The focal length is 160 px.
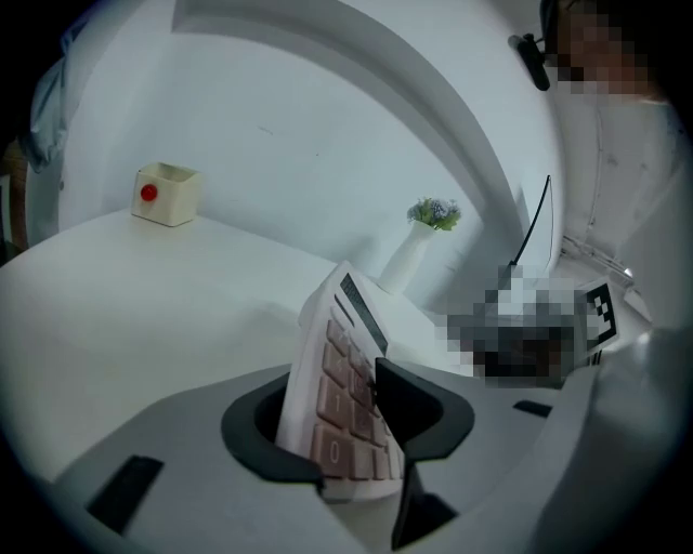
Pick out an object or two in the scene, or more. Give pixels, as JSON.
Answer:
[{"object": "calculator", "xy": [343, 379]}]

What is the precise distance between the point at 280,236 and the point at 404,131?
59.6 centimetres

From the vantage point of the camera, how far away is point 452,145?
0.534 meters

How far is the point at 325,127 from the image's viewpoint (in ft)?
1.317

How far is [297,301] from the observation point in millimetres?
255

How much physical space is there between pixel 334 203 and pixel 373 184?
0.525 feet

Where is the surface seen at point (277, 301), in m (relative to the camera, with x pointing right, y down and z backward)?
(-0.103, 0.037, -0.231)

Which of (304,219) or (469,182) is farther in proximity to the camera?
(469,182)

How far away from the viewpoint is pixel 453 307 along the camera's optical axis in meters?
1.114

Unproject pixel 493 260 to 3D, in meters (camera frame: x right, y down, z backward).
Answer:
(1.159, -0.132, -1.037)

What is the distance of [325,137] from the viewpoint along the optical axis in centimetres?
41.8

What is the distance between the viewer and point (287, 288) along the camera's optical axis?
269mm

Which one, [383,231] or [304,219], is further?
[383,231]

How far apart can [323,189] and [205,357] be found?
1.733ft

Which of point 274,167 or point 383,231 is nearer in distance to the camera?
point 274,167

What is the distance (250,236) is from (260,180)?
197 mm

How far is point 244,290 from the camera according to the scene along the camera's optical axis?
212 millimetres

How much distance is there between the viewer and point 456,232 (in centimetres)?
76.9
